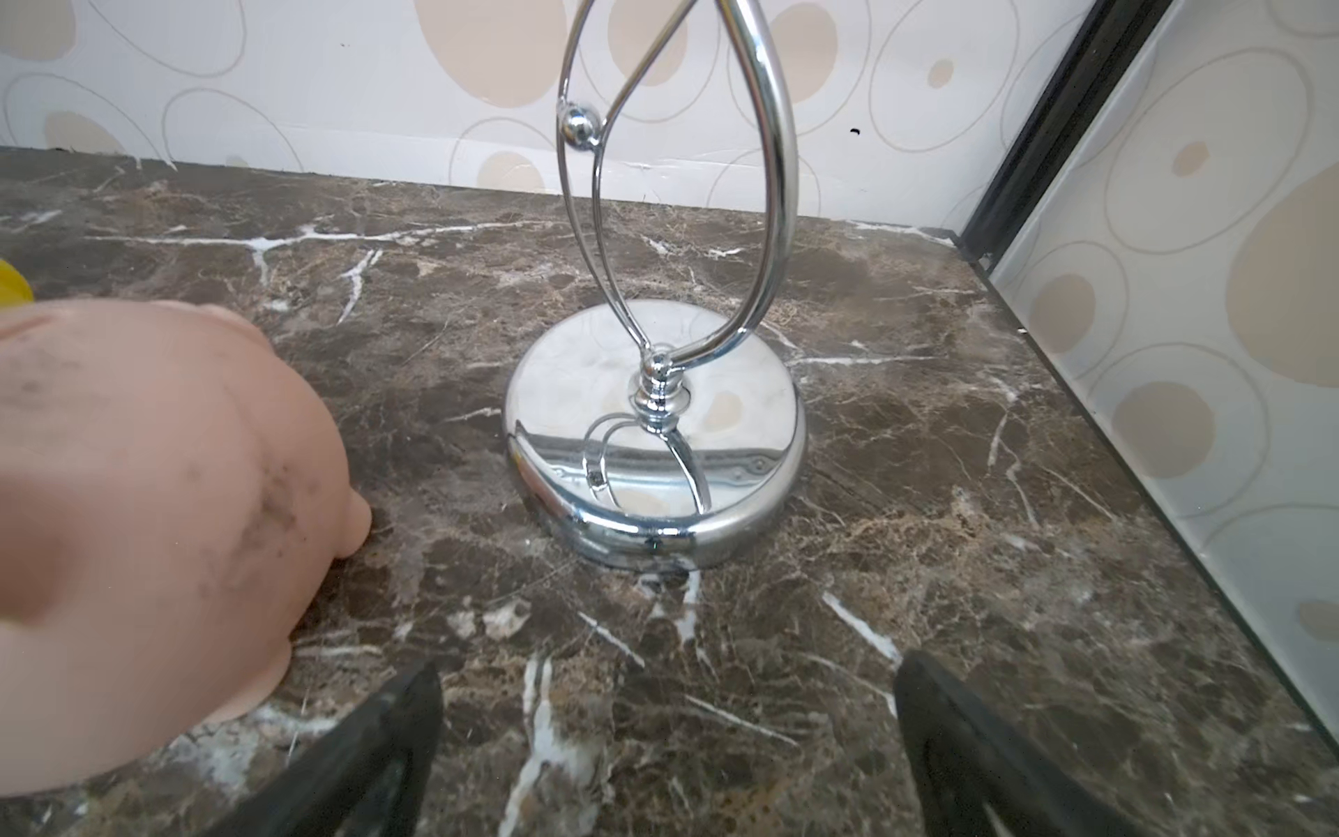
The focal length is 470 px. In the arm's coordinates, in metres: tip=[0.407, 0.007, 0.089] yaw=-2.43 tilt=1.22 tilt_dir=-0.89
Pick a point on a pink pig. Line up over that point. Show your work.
Pink pig: at (144, 507)
Where the gripper would land: (649, 760)
Gap right in the image ≈ -0.108 m
Gap up in the image ≈ 0.023 m
Image right, in the arm's axes = (cos(yaw), sin(yaw)) = (cos(-2.43), sin(-2.43)) = (-0.757, -0.653)
Image up, in the arm's axes = (-sin(yaw), cos(yaw)) = (0.653, -0.757)
Move = gap right × image right + gap up × image up = -0.108 × (-0.757, -0.653) + 0.023 × (0.653, -0.757) = (0.097, 0.053) m
New position = tip + move = (0.407, 0.007) + (0.097, 0.053) = (0.504, 0.060) m
Length of the move = √(0.097² + 0.053²) = 0.111 m
Lined up before moving (within 0.02 m)? 0.111 ≥ 0.02, so no
